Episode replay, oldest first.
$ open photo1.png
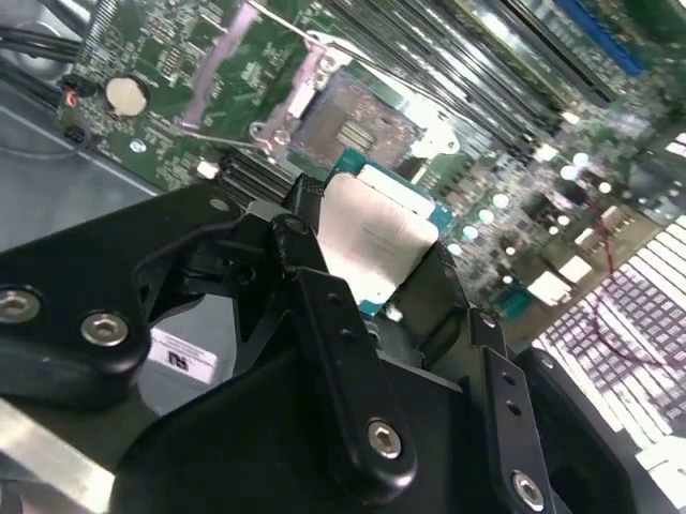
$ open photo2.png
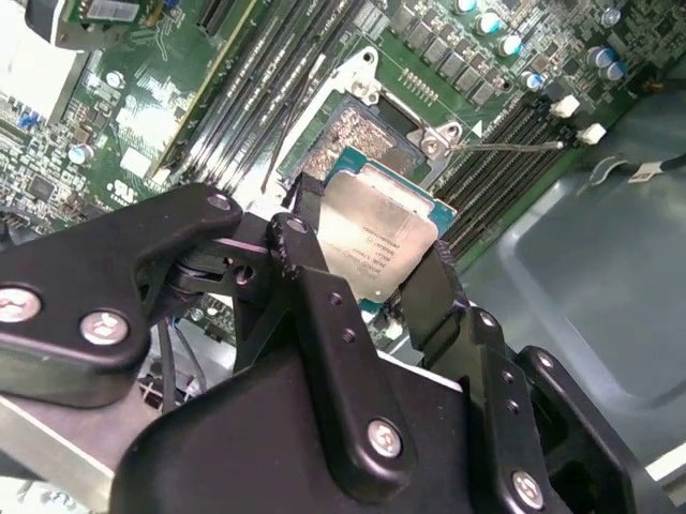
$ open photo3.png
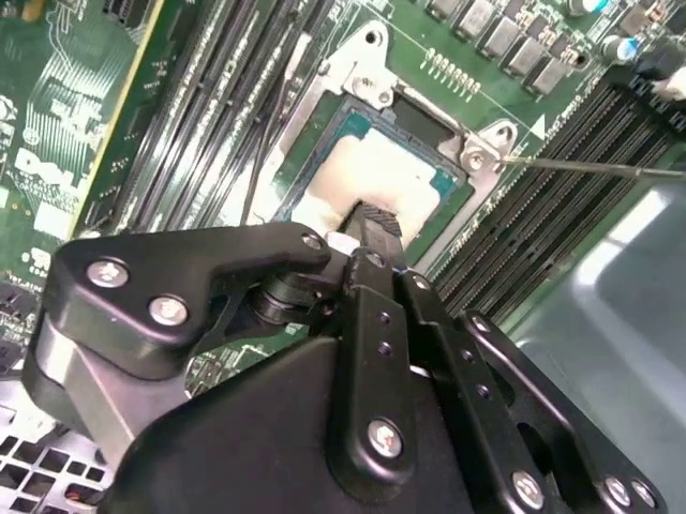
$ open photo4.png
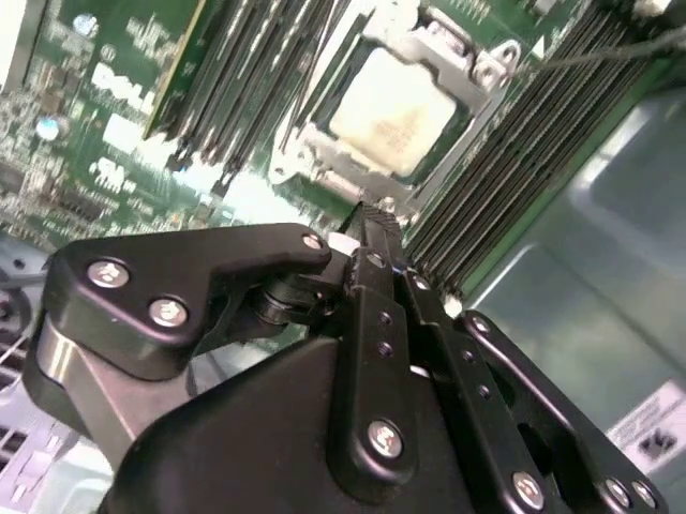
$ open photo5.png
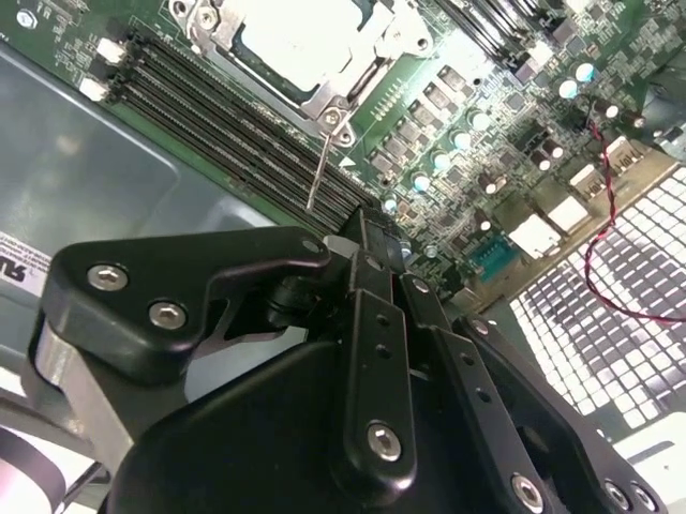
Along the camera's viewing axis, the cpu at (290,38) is 0.187m out.
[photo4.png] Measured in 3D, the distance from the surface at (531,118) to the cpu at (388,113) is 0.066m.
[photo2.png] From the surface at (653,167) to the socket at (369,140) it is 0.128m.
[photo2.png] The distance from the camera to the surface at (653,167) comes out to 0.183m.
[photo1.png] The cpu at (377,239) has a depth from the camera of 0.150m.
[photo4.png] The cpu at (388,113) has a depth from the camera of 0.178m.
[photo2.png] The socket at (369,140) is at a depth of 0.218m.
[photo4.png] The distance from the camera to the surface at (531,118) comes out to 0.188m.
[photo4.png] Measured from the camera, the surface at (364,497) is 0.061m away.
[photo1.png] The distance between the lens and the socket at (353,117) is 0.233m.
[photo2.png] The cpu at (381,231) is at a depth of 0.149m.
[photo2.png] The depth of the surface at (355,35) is 0.199m.
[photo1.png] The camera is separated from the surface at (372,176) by 0.141m.
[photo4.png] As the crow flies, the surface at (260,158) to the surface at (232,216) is 0.032m.
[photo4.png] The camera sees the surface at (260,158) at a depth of 0.191m.
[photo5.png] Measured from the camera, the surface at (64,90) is 0.203m away.
